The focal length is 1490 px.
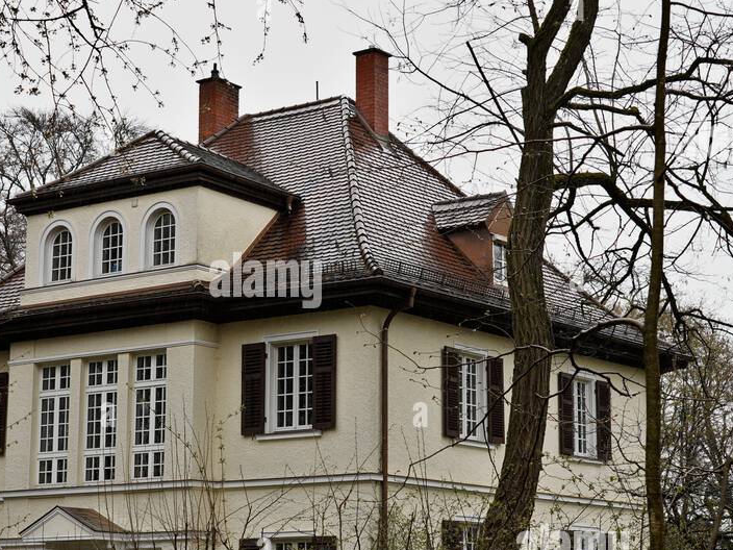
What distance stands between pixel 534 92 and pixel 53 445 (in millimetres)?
13066

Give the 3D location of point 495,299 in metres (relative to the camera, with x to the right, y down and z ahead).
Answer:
(2.28, 0.44, 26.75)

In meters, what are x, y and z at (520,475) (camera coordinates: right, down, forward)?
(1.83, 2.40, 17.90)

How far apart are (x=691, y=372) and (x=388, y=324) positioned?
6.95 metres

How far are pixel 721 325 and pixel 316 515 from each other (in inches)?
381

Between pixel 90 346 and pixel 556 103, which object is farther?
pixel 90 346

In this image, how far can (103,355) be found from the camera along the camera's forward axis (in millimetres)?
26858

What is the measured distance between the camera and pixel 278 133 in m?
30.6

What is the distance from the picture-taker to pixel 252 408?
25.5 m

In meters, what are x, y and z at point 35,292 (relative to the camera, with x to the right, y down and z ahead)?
(-6.32, 0.32, 28.17)

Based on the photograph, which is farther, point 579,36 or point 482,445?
point 482,445

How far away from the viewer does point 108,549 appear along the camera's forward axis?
25.4 meters

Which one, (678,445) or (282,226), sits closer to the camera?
(678,445)

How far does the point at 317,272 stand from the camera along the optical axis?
25269mm

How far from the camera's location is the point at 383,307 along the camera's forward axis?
81.4 feet

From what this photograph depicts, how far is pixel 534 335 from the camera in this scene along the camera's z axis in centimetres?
1873

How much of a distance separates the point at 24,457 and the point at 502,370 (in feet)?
29.6

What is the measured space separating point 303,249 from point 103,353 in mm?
4148

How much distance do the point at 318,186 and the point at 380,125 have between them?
351 centimetres

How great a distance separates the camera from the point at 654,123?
346 inches

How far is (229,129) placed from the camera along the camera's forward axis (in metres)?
31.5
